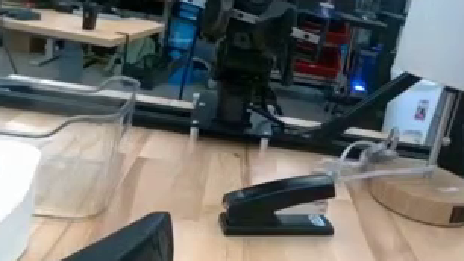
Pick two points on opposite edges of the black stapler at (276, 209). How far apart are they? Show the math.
Physical size ≈ 5.6 cm
Edges: (276, 181), (276, 234)
Apparent size = 234 - 181 = 53 px
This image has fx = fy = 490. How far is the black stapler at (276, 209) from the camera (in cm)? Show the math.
Depth = focal length * physical size / apparent size = 490 * 5.6 / 53 = 51.8 cm
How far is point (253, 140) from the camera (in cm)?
76.5
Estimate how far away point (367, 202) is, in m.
0.632
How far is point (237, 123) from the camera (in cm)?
76.4
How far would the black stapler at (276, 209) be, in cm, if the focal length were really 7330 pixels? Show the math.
Depth = focal length * physical size / apparent size = 7330 * 5.6 / 53 = 774.5 cm
